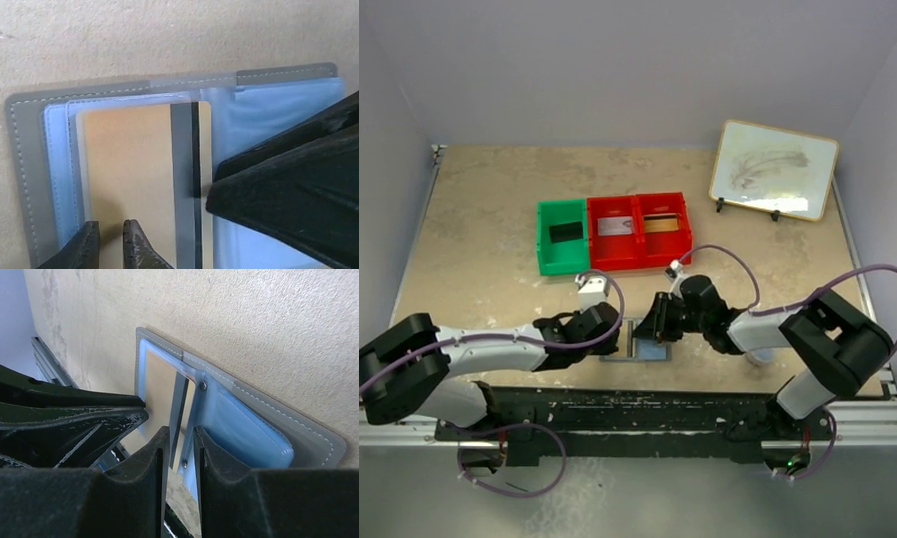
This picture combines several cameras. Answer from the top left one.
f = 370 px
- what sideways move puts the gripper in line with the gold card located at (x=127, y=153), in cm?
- Right 0.7 cm
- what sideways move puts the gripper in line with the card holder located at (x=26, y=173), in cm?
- Left 3.4 cm
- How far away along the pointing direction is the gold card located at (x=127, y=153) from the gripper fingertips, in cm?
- 2.7 cm
